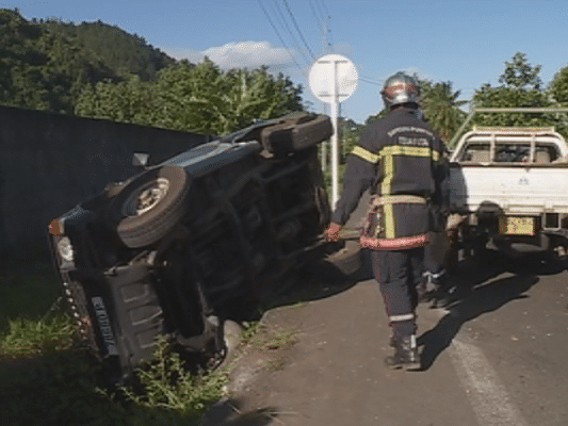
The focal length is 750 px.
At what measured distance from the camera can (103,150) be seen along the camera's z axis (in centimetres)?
1143

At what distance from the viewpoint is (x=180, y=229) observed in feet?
17.4

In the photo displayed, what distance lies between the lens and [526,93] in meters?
18.8

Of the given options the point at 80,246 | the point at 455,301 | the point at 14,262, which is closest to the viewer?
the point at 80,246

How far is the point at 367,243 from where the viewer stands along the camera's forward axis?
5.43 meters

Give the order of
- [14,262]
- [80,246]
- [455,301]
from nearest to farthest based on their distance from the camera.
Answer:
1. [80,246]
2. [455,301]
3. [14,262]

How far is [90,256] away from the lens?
201 inches

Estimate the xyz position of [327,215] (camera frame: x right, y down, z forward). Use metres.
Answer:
(0.44, 0.03, 7.55)

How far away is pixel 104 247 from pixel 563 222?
506cm

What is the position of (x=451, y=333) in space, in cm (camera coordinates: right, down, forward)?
(136, 98, 611)

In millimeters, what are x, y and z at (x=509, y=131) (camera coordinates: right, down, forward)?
(2847, -1027, 9460)

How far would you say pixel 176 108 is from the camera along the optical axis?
25357 mm

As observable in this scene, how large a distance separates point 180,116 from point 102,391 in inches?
761

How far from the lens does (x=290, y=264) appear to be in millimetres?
6969

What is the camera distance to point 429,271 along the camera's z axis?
7.27m

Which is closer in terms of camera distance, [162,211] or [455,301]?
[162,211]

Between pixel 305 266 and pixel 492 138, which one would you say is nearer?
pixel 305 266

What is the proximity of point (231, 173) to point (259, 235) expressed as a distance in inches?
27.4

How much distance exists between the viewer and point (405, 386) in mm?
4863

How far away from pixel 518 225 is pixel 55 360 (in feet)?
16.2

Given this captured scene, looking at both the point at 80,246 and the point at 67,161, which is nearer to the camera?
the point at 80,246

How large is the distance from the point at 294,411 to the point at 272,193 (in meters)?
3.00

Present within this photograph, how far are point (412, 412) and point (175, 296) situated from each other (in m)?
2.01
